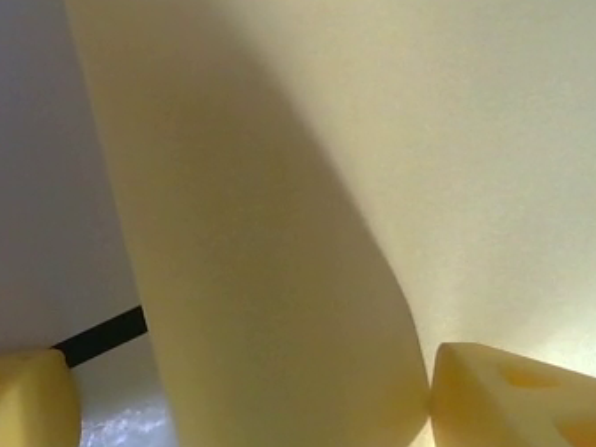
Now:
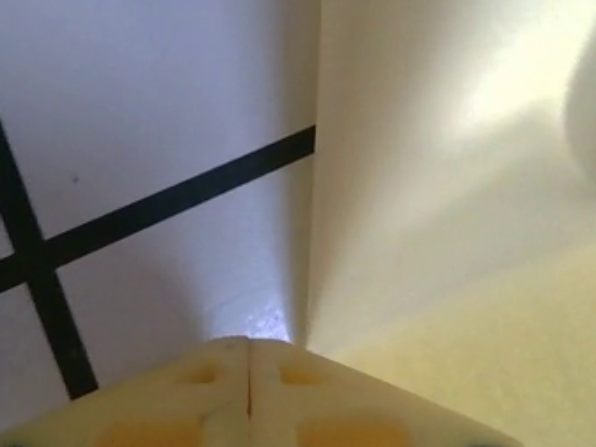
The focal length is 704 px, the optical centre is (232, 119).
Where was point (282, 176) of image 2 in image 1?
[86, 371]
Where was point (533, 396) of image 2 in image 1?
out of view
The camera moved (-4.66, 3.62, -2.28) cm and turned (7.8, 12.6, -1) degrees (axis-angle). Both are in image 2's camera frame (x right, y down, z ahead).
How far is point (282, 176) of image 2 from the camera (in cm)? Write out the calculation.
Same point in image 1: (86, 371)
Lens distortion: small
With the camera's turn undone = (86, 371) rotated by (-7.8, -12.6, 1) degrees = (-108, 507)
Shift in x = -108 - 282 = -390 px
Pixels from centre = -108 - 232 = -340 px
Depth = (focal length * move right - pixels from centre * move ahead) / shift = (704 * (-4.66) - (-340) * (-2.28)) / (-390) = (-3280.64 - 775.2) / (-390) = -4055.84 / (-390) = 10.4 cm
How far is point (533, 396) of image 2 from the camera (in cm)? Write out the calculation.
Same point in image 1: out of view, so can't triangulate
Estimated depth: about 12.4 cm
